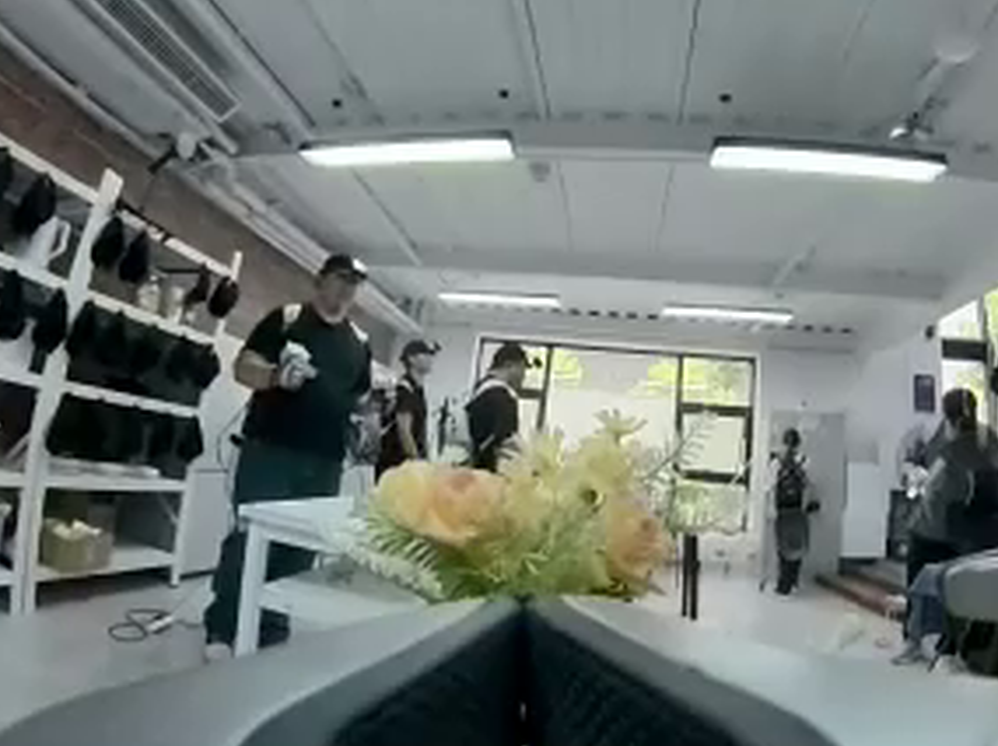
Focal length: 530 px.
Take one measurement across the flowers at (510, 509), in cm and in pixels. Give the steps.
Real span: about 15.0 cm
Edge pixels: (369, 509), (667, 509)
Span in pixels = 667 - 369 = 298 px
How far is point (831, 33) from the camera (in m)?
2.052
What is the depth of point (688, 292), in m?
5.309
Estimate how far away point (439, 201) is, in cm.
424.3
